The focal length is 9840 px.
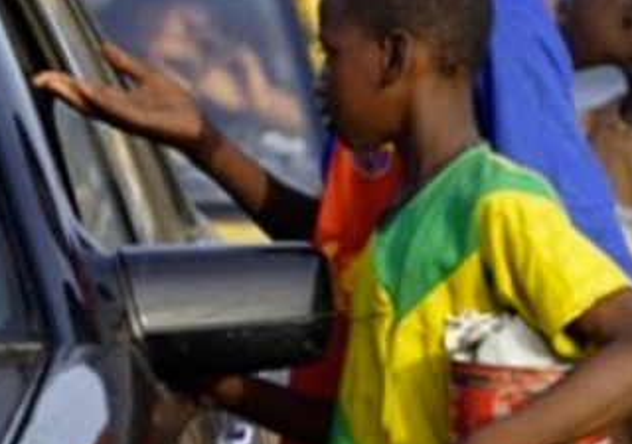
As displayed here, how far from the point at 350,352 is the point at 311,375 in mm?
464

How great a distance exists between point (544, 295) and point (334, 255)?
0.84 meters

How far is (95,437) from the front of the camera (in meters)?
9.73

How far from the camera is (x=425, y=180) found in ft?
36.5

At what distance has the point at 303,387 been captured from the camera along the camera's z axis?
38.0ft

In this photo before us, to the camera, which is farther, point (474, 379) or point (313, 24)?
point (313, 24)

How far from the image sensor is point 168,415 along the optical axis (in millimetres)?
10702

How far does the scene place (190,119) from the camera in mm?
11616

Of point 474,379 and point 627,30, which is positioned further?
point 627,30

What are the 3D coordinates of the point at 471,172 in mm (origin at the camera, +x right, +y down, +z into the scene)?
(173, -55, 11010)

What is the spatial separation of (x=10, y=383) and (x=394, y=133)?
4.00ft

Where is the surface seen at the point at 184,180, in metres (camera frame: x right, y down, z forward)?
(-0.24, -0.08, 18.09)

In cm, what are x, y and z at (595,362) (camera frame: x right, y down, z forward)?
(31, 15, 1077)

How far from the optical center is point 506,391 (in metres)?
10.7

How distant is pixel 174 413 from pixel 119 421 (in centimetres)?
83

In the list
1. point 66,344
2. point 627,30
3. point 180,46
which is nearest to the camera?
point 66,344

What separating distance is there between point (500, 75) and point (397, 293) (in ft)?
1.75

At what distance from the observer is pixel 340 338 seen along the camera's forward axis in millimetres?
11423

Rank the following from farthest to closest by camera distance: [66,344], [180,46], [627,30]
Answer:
[180,46] → [627,30] → [66,344]

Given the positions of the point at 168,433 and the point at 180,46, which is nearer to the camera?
the point at 168,433

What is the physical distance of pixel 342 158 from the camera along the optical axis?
11.8 meters

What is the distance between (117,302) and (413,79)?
655mm

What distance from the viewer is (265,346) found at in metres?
10.6
